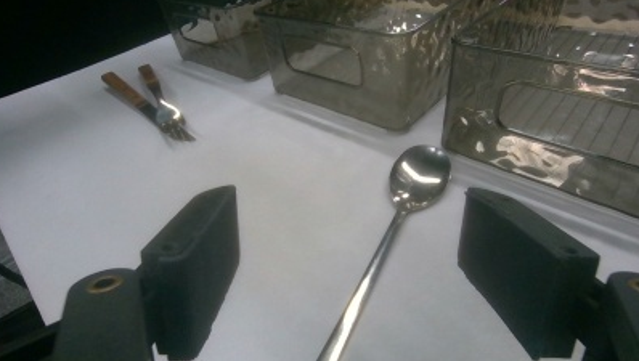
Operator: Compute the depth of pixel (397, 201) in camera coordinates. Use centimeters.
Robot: approximately 21.8 cm
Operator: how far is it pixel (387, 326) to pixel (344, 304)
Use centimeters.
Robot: approximately 2.3 cm
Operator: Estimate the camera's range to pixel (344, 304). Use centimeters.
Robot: approximately 17.2 cm
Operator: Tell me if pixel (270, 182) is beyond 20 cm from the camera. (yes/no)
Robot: yes
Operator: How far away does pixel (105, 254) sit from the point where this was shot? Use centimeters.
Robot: approximately 21.9 cm
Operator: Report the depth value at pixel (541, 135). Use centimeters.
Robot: approximately 19.2 cm
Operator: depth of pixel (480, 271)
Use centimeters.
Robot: approximately 9.2 cm
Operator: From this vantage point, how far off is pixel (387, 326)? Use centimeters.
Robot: approximately 16.1 cm
